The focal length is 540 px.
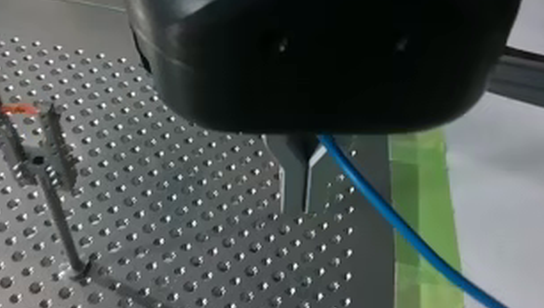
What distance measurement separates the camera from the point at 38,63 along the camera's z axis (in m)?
0.49

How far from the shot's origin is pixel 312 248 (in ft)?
1.33

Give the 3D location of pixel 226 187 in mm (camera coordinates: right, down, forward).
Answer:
(-36, 27, 430)

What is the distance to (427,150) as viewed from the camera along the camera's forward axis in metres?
0.48

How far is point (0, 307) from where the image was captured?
349mm

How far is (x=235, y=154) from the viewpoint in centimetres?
45.2

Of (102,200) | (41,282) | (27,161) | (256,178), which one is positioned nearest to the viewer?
(27,161)

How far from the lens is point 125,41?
0.52 metres

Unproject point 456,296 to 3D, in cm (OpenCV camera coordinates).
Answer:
(13.5, 10.5, 39.7)

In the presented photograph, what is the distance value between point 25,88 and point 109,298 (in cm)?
21.3

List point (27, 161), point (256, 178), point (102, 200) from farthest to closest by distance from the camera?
point (256, 178) → point (102, 200) → point (27, 161)

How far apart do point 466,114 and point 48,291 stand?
1.276 ft

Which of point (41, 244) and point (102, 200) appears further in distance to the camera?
point (102, 200)

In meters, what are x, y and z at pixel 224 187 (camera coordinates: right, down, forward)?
(-0.038, 0.027, 0.429)

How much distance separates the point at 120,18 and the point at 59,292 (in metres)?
0.29

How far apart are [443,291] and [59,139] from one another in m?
0.29

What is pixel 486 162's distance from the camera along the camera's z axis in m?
0.48

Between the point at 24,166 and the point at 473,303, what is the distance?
1.038 ft

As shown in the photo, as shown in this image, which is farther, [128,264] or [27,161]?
[128,264]

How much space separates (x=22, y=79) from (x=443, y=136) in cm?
37.7

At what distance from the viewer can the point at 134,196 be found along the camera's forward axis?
0.41 metres

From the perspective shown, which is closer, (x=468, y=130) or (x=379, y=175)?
(x=379, y=175)

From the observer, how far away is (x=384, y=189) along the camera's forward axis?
449mm
